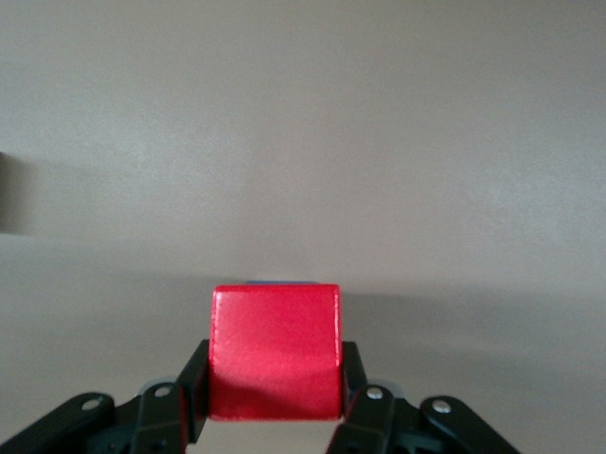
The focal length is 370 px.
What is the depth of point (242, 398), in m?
0.130
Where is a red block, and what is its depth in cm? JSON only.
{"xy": [276, 351], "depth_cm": 13.4}
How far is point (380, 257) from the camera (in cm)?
25.0
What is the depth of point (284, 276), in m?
0.252
